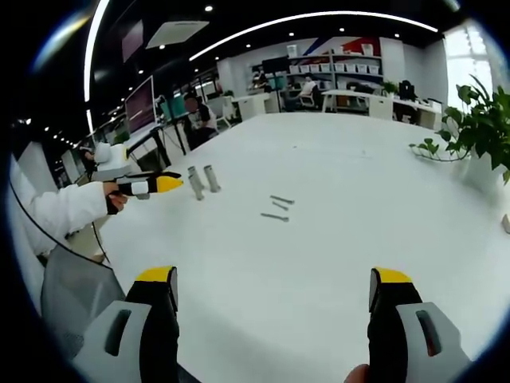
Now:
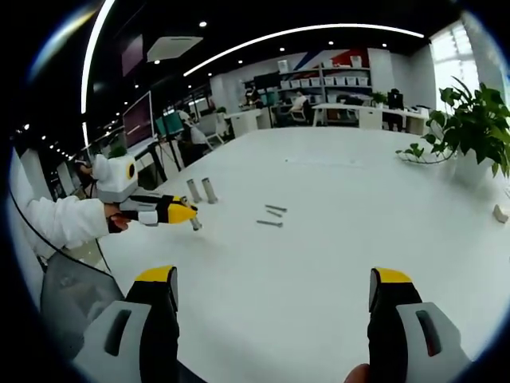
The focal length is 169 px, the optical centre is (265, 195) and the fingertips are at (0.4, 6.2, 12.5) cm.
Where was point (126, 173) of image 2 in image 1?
[123, 156]
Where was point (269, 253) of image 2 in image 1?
[273, 250]
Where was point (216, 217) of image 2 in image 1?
[219, 207]
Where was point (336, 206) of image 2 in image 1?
[346, 200]
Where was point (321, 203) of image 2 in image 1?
[330, 196]
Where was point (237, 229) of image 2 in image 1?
[239, 221]
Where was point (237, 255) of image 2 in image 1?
[239, 251]
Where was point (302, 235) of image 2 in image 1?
[309, 231]
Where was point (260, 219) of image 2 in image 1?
[265, 211]
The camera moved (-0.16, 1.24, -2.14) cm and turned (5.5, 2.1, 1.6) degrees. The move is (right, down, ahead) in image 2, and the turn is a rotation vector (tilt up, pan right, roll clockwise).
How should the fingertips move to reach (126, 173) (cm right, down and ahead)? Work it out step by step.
Same point in image 1: (123, 156)
Lens distortion: too large to triangulate
Depth by eye ≈ 19.2 cm
Right of the camera ≈ -21.3 cm
Down from the camera ≈ -3.4 cm
Offset = (right, down, depth) − fingertips = (-21.3, -3.4, 19.2) − (0.4, 6.2, 12.5) = (-21.7, -9.6, 6.7) cm
Between the fingers? no
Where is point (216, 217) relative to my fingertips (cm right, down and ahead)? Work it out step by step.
Same point in image 1: (219, 207)
Lens distortion: small
With the camera's turn undone = (219, 207) rotated by (-5.5, -2.1, -1.6) degrees = (212, 225)
Disparity in y = 225 − 217 = 8 px, too small to triangulate
Depth by eye ≈ 36.1 cm
Right of the camera ≈ -10.9 cm
Down from the camera ≈ 4.8 cm
Offset = (right, down, depth) − fingertips = (-10.9, 4.8, 36.1) − (0.4, 6.2, 12.5) = (-11.3, -1.4, 23.6) cm
Between the fingers? no
